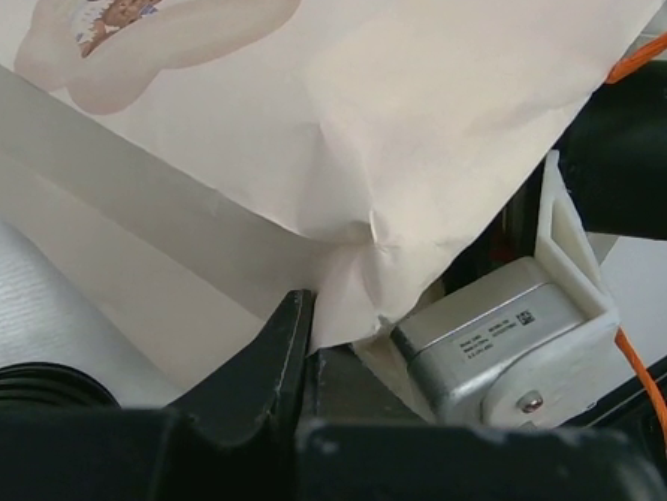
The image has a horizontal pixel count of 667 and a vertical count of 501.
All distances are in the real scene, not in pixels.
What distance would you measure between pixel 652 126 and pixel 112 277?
0.168 meters

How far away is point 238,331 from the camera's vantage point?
0.513ft

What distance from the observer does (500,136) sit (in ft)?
0.375

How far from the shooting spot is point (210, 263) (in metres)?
0.147

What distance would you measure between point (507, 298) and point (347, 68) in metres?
0.062

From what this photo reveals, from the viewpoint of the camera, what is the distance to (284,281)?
13.2cm

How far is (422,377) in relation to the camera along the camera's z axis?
13.0cm

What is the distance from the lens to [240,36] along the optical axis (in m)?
0.134

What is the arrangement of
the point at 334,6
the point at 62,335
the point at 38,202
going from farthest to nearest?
the point at 62,335
the point at 38,202
the point at 334,6

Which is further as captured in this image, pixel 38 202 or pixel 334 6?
pixel 38 202

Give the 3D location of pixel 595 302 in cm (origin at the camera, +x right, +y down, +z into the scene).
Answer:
(5.8, 1.2, 12.9)

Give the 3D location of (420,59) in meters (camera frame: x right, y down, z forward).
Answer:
(0.018, -0.040, 0.122)

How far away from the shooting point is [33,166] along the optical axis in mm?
183

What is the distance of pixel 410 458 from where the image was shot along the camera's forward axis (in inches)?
1.25

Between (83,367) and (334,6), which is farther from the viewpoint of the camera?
(83,367)

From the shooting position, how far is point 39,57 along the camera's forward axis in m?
0.157

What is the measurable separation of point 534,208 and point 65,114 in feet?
0.408

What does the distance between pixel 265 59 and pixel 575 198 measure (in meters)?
0.104

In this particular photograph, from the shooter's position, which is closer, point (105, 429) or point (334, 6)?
point (105, 429)

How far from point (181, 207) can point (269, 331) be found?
0.044 metres

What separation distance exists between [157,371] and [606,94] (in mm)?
258

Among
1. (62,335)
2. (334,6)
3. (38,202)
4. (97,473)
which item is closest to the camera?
(97,473)

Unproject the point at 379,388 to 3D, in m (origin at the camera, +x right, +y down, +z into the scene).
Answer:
(0.007, 0.020, 0.088)
